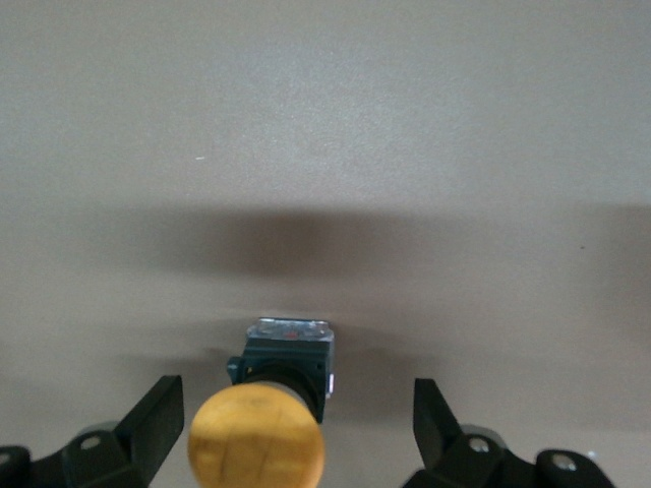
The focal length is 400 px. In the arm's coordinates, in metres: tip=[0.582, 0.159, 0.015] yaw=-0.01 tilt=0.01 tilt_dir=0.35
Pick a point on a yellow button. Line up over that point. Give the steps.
Yellow button: pixel (256, 437)
Spot straight below the gripper: (302, 388)
Error right in the image ≈ -0.008 m
Error up in the image ≈ 0.015 m (measured in the arm's xy plane; from this camera angle, the point appears below the landing spot)
Image right, in the arm's axes = (cos(yaw), sin(yaw)) = (cos(-0.01), sin(-0.01)) = (1.000, -0.010)
Image up, in the arm's axes = (-sin(yaw), cos(yaw)) = (0.010, 1.000)
Move = error right * image right + error up * image up = -0.008 * (1.000, -0.010) + 0.015 * (0.010, 1.000) = (-0.008, 0.015) m
Target = tip + move = (0.582, 0.159) + (-0.008, 0.015) = (0.574, 0.174) m
Distance to move = sqrt((-0.008)^2 + 0.015^2) = 0.017 m
Lined up already (within 0.02 m)? 0.017 < 0.02, so yes
